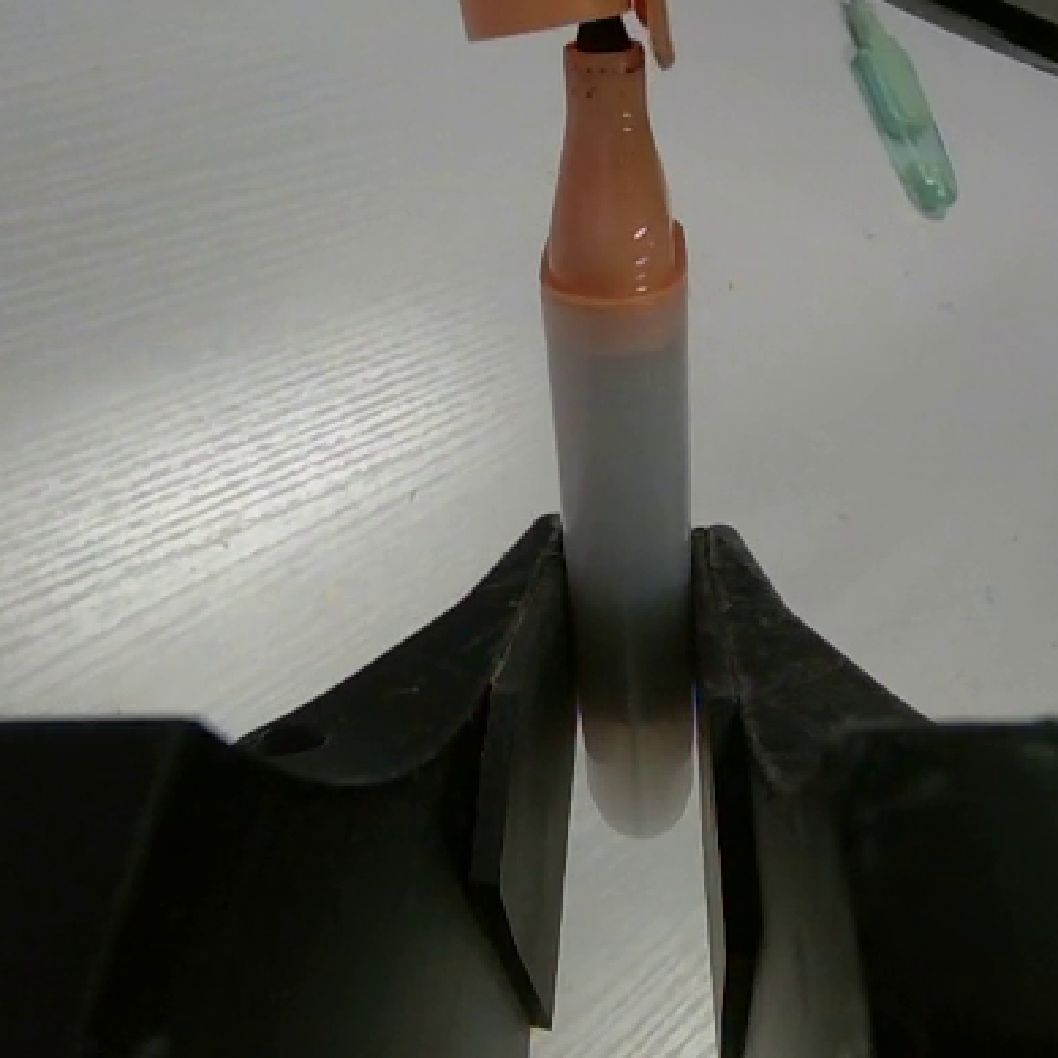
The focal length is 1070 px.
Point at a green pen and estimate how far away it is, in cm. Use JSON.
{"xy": [879, 63], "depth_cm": 47.1}
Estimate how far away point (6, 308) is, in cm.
26.0
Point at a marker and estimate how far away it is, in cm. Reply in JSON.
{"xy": [613, 248], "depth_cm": 9.6}
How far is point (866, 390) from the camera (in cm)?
39.4
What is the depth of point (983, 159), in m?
0.497
